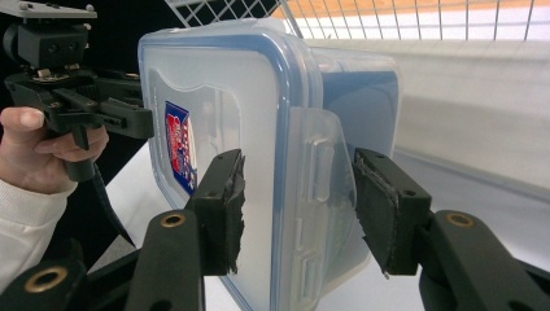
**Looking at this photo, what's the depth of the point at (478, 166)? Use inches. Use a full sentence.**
The picture puts the point at (478, 166) at a depth of 9.4 inches.

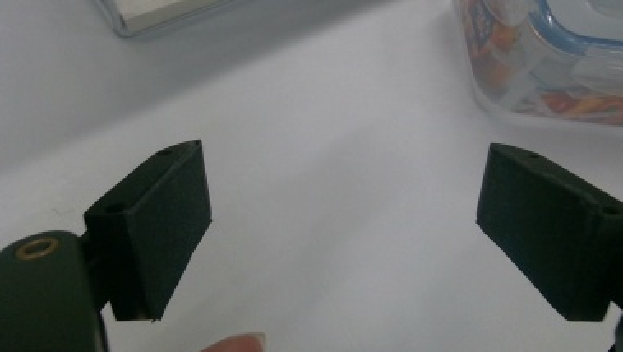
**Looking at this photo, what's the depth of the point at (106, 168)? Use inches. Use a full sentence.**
The picture puts the point at (106, 168) at a depth of 6.8 inches.

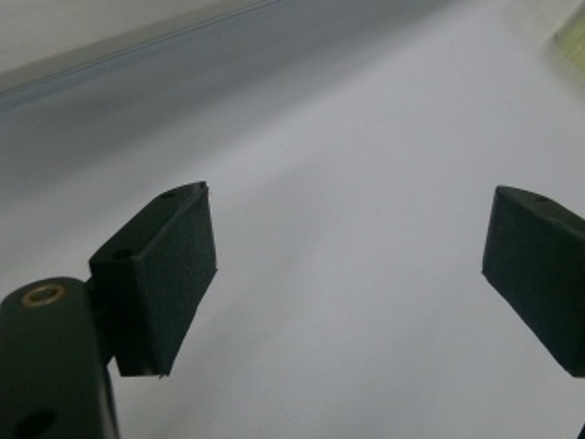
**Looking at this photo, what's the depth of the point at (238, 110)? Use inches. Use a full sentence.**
The picture puts the point at (238, 110) at a depth of 8.0 inches.

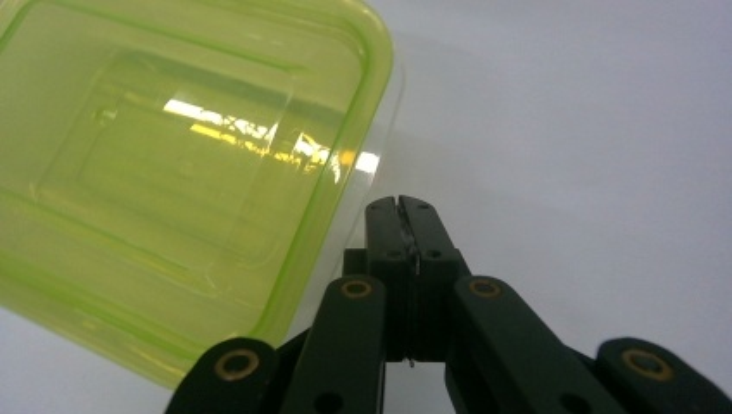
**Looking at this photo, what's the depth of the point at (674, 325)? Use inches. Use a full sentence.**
The picture puts the point at (674, 325) at a depth of 5.0 inches.

